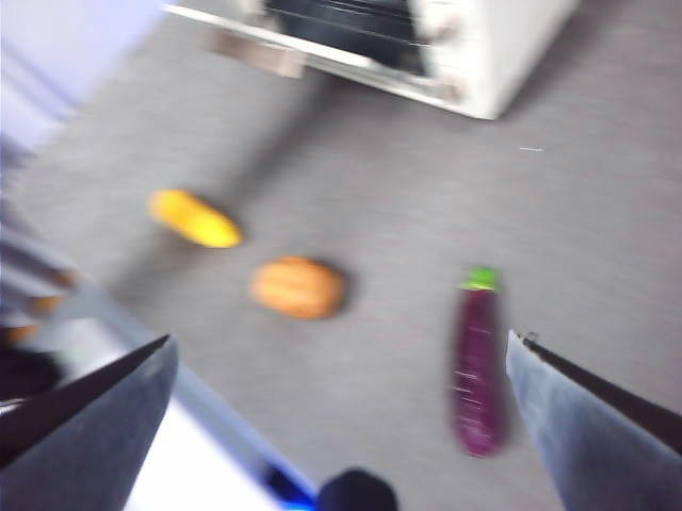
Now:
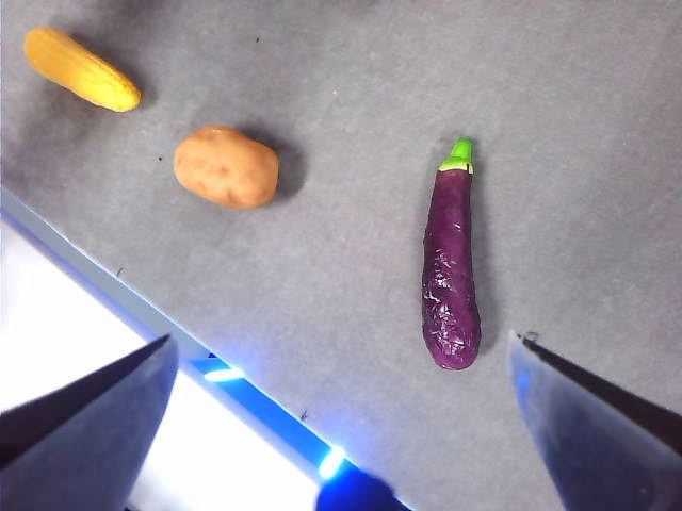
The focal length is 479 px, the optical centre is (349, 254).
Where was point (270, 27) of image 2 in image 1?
[338, 192]
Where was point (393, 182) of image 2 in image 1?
[430, 301]
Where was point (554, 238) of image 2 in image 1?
[567, 348]
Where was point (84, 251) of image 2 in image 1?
hidden
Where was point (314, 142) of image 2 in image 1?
[367, 270]
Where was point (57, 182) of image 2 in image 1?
[160, 300]
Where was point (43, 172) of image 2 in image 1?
[150, 293]
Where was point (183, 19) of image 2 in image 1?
[276, 187]
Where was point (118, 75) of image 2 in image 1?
[225, 222]
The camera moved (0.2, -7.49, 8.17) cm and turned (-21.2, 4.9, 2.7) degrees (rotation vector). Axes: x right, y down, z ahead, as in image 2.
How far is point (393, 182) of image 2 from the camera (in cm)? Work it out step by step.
Same point in image 1: (430, 301)
Lens distortion: small
Corrected for the turn = (430, 301) rotated by (21.2, -4.9, -2.7) degrees = (388, 118)
Shift in y = 118 - 182 = -64 px
Pixels from centre = 118 - 254 = -136 px
Depth = (focal length * move down - pixels from centre * move ahead) / shift = (479 * (-7.49) - (-136) * 8.17) / (-64) = (-3587.71 - (-1111.12)) / (-64) = -2476.59 / (-64) = 38.7 cm
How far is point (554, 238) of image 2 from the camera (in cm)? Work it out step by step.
Same point in image 1: (567, 348)
Lens distortion: small
Corrected for the turn = (567, 348) rotated by (21.2, -4.9, -2.7) degrees = (519, 159)
Shift in y = 159 - 238 = -79 px
Pixels from centre = 159 - 254 = -95 px
Depth = (focal length * move down - pixels from centre * move ahead) / shift = (479 * (-7.49) - (-95) * 8.17) / (-79) = (-3587.71 - (-776.15)) / (-79) = -2811.56 / (-79) = 35.6 cm
